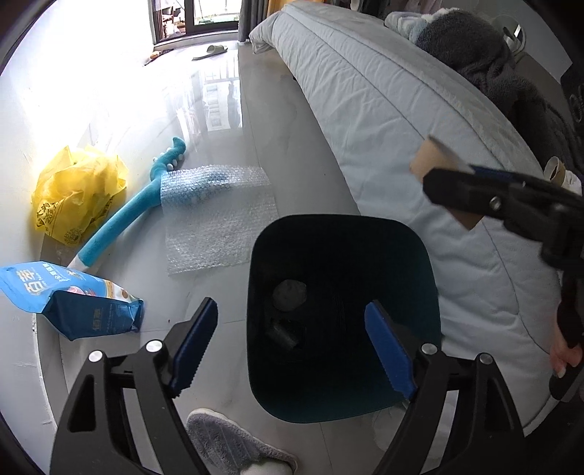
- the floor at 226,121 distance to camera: 0.71 meters.
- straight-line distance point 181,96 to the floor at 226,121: 0.34 meters.
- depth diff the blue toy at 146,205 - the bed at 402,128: 0.25 meters.
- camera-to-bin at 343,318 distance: 0.46 meters.
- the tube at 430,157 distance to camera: 0.09 meters.
